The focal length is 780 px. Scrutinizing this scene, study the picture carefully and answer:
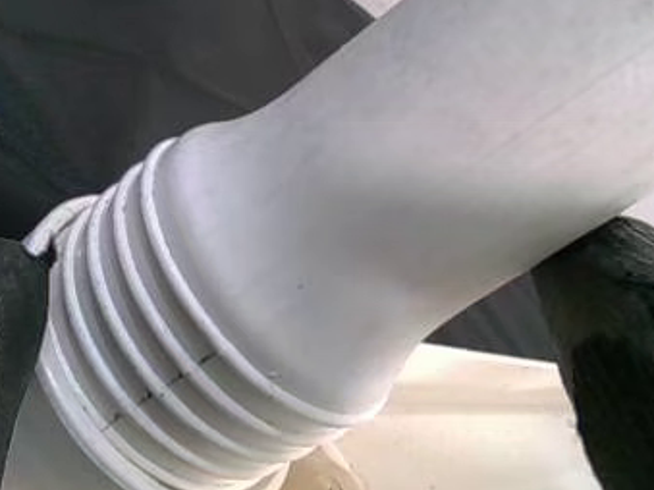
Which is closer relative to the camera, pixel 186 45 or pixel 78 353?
pixel 78 353

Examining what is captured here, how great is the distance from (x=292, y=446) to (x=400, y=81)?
0.050 metres

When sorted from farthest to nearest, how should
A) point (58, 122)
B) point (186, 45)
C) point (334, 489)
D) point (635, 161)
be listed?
point (186, 45) > point (58, 122) > point (334, 489) > point (635, 161)

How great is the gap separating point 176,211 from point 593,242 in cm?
4.7

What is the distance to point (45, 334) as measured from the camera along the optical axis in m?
0.102

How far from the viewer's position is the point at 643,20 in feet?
0.253

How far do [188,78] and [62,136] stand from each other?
0.098m

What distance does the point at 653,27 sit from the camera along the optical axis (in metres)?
0.077

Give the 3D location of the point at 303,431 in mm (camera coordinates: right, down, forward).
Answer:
(-3, 24, 102)

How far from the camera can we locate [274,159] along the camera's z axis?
91 millimetres

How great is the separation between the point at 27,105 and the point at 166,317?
132mm

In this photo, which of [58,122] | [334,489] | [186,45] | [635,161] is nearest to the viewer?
[635,161]

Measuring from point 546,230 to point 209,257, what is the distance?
0.038 metres

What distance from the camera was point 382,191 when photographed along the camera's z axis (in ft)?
0.281

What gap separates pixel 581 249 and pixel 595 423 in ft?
0.060

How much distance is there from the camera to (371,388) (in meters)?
0.102

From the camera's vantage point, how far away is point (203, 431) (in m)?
0.102

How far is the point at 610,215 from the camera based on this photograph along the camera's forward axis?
8.7cm

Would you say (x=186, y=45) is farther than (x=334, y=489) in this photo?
Yes

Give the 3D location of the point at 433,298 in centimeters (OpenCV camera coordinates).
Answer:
(1.2, 0.6, 9.4)

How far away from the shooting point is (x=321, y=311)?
9.4cm

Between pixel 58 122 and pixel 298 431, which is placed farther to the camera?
pixel 58 122

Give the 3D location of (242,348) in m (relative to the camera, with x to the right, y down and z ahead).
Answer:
(-0.010, 0.012, 0.095)
